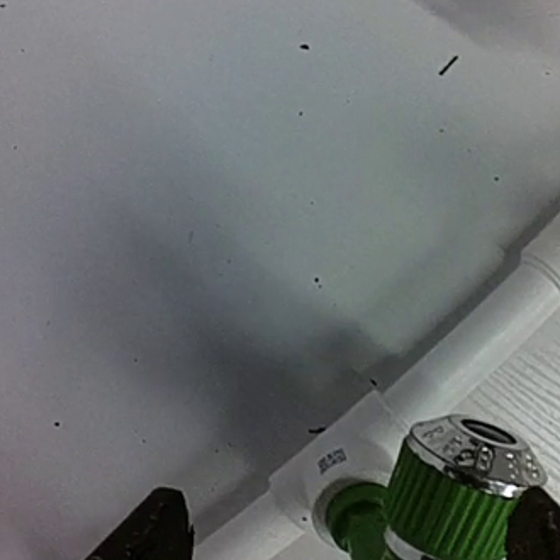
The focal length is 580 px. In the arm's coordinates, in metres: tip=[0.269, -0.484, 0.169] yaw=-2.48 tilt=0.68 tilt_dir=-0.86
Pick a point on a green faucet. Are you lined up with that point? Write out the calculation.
Green faucet: pixel (416, 537)
Spot straight below the gripper: (370, 428)
Error right in the picture: about 0.012 m
Error up in the picture: about -0.017 m
Picture right, in the arm's axes = (cos(yaw), sin(yaw)) = (cos(-2.48), sin(-2.48)) = (-0.789, -0.614)
Picture up, in the arm's axes = (-sin(yaw), cos(yaw)) = (0.614, -0.789)
Move = error right * picture right + error up * picture up = 0.012 * (-0.789, -0.614) + (-0.017) * (0.614, -0.789) = (-0.020, 0.006) m
Target = tip + move = (0.269, -0.484) + (-0.020, 0.006) = (0.249, -0.478) m
Length of the move = sqrt((-0.020)^2 + 0.006^2) = 0.021 m
Lined up (within 0.02 m)? 0.021 >= 0.02, so no
